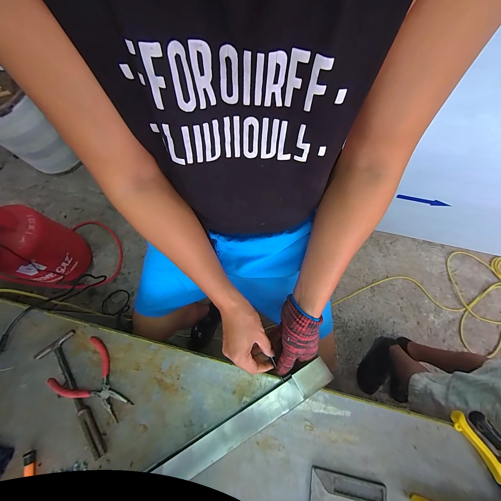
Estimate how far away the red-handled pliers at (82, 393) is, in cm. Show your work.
Opposite edges: (47, 380), (133, 404)
True size across the view ≈ 16.2 cm
Size in pixels = √((133 - 47)² + (404 - 380)²) = 89 px
Focal length ≈ 230 px
Depth = focal length · true size / size in pixels = 230 · 16.2 / 89 = 41.9 cm
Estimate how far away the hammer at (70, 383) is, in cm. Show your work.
Opposite edges: (44, 347), (107, 451)
True size across the view ≈ 22.0 cm
Size in pixels = √((107 - 44)² + (451 - 347)²) = 122 px
Depth = focal length · true size / size in pixels = 230 · 22.0 / 122 = 41.5 cm
